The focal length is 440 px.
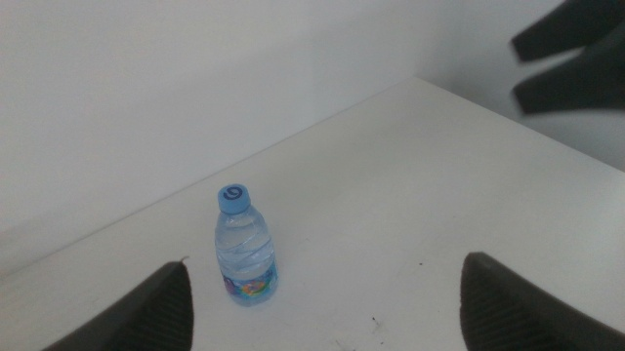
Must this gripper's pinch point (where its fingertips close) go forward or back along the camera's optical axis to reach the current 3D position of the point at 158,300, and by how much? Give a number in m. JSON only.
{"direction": "back", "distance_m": 0.023}

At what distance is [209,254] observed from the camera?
2.012ft

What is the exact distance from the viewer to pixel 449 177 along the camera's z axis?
0.69m

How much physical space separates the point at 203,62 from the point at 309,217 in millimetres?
268

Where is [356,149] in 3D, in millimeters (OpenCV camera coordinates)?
(77, -45, 765)

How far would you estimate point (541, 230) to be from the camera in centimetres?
60.1

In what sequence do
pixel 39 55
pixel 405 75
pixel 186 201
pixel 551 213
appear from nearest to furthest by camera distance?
1. pixel 39 55
2. pixel 551 213
3. pixel 186 201
4. pixel 405 75

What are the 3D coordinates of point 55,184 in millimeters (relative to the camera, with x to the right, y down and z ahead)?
(-337, 12, 583)

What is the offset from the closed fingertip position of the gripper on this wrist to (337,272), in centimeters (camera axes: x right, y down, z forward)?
(2.9, 9.5, 45.4)

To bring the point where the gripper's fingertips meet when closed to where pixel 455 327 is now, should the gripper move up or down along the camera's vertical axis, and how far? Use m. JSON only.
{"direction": "down", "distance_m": 0.142}

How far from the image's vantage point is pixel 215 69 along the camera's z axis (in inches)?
25.30

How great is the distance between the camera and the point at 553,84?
0.817 feet

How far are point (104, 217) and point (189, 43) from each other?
28.6 cm

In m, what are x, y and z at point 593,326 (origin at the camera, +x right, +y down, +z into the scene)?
(0.050, 0.027, 0.079)

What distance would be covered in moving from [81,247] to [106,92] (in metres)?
0.23

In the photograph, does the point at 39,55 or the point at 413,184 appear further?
the point at 413,184

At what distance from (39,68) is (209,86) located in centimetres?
21.7

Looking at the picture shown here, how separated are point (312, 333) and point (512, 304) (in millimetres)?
450

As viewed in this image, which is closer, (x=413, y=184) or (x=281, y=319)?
(x=281, y=319)

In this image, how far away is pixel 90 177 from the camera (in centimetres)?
60.9

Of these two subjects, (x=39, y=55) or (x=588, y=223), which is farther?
(x=588, y=223)

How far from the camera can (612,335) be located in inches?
2.98

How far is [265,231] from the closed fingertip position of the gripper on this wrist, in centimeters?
38.1

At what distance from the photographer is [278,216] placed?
66.0 cm

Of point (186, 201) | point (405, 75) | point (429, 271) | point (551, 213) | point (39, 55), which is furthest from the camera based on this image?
point (405, 75)

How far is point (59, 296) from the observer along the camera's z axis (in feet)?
1.89

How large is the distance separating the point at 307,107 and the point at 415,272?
1.207ft
